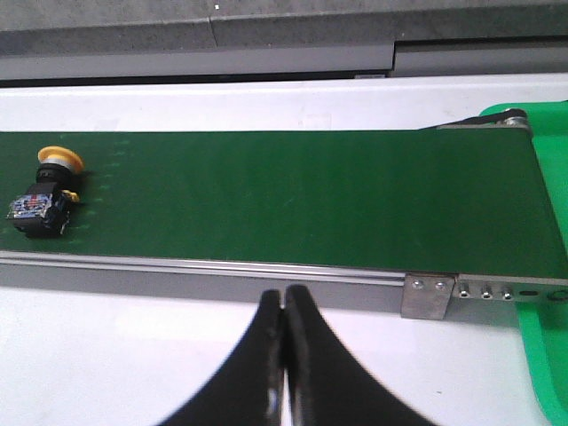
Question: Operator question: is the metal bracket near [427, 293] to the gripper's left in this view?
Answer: nope

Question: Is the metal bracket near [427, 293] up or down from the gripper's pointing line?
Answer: It's down in the gripper's frame.

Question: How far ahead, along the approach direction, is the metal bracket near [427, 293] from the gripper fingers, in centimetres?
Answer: Around 17.0 cm forward.

